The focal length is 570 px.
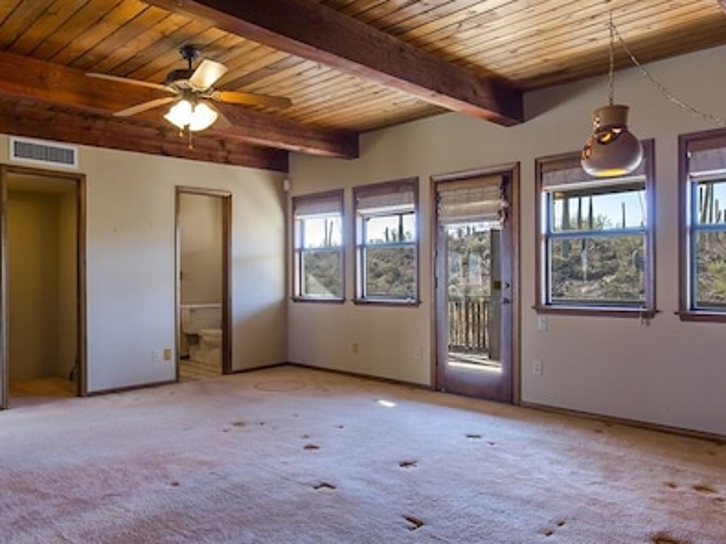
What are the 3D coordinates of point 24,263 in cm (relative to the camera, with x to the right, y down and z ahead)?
(-401, -10, 649)

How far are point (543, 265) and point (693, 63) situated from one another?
1.83 metres

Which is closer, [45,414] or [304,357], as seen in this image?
[45,414]

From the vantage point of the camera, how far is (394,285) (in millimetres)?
6388

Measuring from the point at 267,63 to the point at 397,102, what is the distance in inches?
61.1

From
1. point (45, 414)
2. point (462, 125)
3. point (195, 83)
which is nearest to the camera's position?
point (195, 83)

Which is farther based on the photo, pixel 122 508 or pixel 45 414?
pixel 45 414

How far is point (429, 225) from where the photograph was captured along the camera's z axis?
19.5ft

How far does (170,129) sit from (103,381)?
2704 mm

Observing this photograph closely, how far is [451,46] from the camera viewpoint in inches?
163

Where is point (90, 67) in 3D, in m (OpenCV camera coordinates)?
(-2.06, -1.55, 4.22)

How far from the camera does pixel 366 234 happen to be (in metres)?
6.61

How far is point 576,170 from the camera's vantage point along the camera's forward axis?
4.90 meters

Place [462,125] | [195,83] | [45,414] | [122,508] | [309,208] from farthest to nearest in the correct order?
[309,208] → [462,125] → [45,414] → [195,83] → [122,508]

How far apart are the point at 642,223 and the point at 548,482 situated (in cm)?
232

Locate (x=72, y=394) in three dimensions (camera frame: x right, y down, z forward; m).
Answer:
(-2.95, 1.24, 5.56)

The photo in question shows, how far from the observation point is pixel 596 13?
3.71 meters

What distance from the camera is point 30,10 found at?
3.27 metres

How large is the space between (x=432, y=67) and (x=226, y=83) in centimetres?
168

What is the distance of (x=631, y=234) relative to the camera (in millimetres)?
4704

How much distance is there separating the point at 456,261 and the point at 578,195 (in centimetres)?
131

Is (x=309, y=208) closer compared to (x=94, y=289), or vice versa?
(x=94, y=289)

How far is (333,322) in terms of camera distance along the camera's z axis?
682cm
